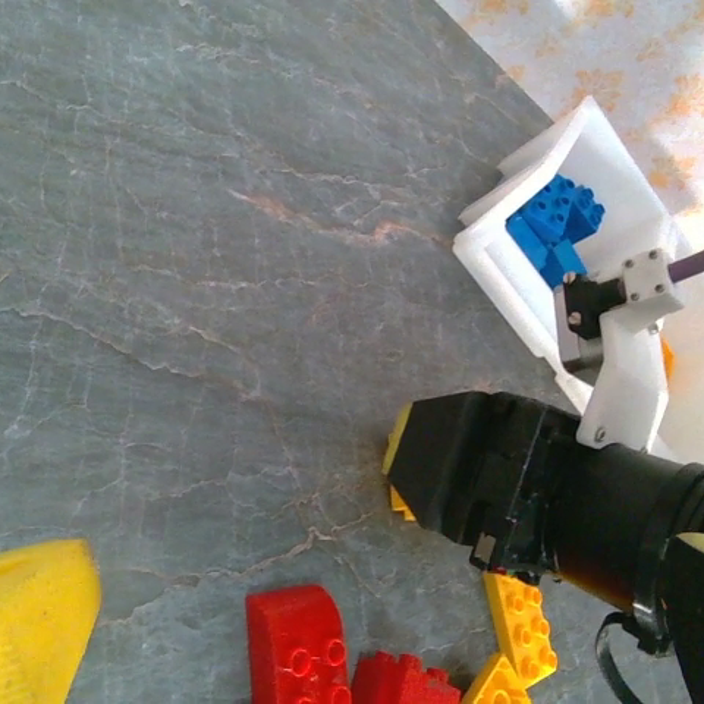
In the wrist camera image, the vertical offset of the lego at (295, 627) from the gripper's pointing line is one hundred fourteen millimetres down.
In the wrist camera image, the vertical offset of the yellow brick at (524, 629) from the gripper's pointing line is one hundred eighty-seven millimetres down.
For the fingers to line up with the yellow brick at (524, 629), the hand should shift seventy-eight millimetres to the right.
